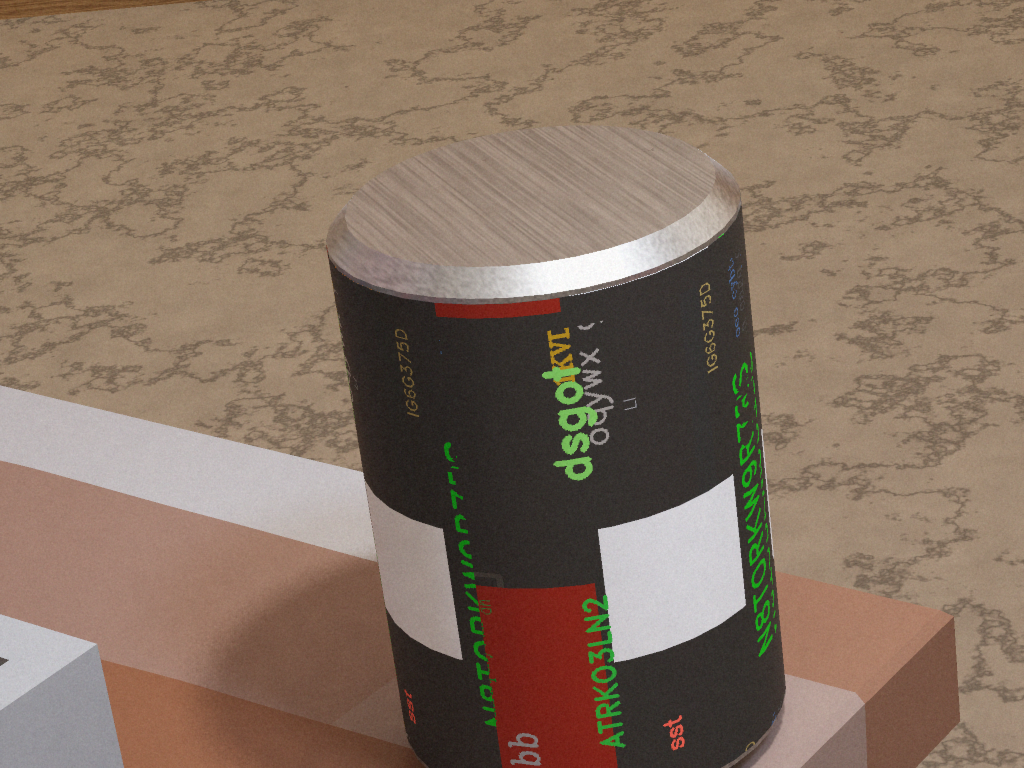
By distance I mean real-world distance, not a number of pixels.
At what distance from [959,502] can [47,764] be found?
1.903 metres

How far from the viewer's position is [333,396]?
2.609 meters

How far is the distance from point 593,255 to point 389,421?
50 mm

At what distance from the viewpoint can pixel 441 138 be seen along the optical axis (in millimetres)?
3233

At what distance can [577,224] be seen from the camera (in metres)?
0.461

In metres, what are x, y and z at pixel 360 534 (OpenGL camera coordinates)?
(-0.034, -0.034, -0.605)

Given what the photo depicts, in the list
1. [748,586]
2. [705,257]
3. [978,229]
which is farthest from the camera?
[978,229]

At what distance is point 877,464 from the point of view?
2346mm

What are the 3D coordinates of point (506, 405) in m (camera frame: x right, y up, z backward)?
(-0.001, -0.004, -0.455)

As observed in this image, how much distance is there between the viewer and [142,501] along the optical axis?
633mm

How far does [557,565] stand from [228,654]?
4.71 inches

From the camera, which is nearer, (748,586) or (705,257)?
(705,257)

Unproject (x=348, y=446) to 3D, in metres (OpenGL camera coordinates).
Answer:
(-0.152, -0.058, -2.505)

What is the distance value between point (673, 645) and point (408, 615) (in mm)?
49

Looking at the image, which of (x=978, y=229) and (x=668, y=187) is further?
(x=978, y=229)

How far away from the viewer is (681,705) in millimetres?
485

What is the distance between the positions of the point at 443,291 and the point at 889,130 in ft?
8.777

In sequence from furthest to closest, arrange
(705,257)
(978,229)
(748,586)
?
(978,229), (748,586), (705,257)

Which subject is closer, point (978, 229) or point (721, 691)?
point (721, 691)

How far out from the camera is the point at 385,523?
1.596 feet

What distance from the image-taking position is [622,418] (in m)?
0.458

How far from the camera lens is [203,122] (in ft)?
11.131

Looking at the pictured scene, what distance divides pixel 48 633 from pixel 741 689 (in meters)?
0.134
